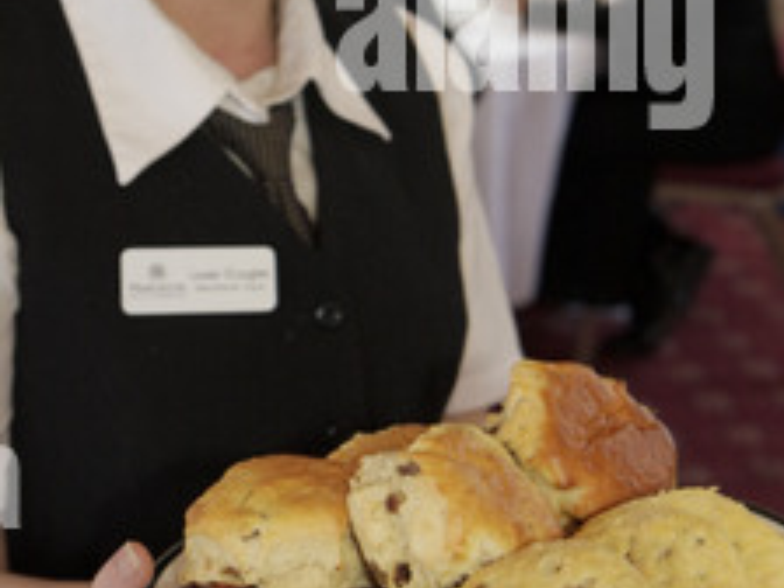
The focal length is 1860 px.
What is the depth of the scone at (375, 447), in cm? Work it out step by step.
Endpoints: (334, 466), (420, 424)
Physical size ≈ 4.3 cm
Size in pixels = sqrt((420 - 334)^2 + (466 - 424)^2) = 96 px
Depth = focal length * physical size / size in pixels = 1860 * 4.3 / 96 = 83.3 cm
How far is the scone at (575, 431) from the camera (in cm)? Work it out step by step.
Endpoints: (518, 362), (645, 496)
Physical size ≈ 8.1 cm
Size in pixels = sqrt((645 - 518)^2 + (496 - 362)^2) = 185 px
Depth = focal length * physical size / size in pixels = 1860 * 8.1 / 185 = 81.4 cm
